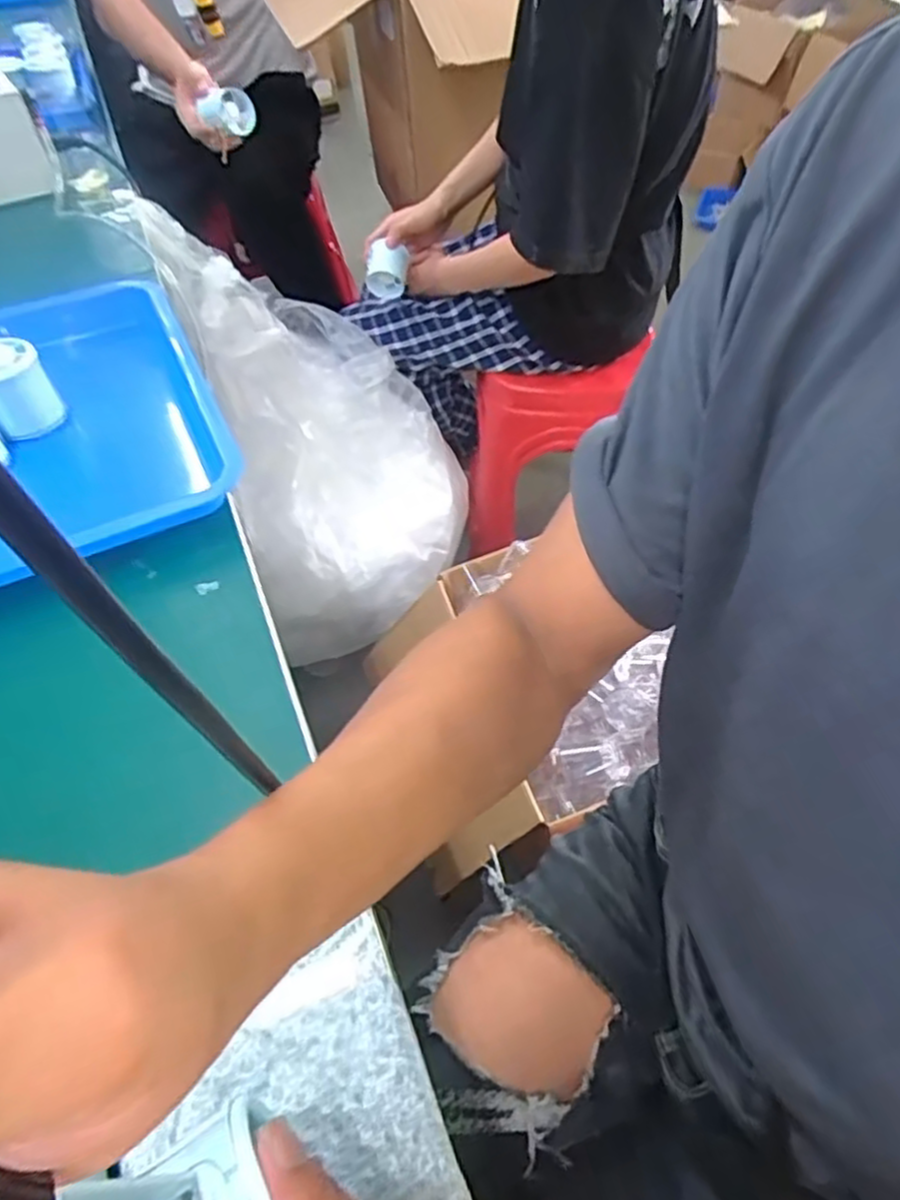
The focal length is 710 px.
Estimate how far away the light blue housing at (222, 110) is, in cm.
91.1
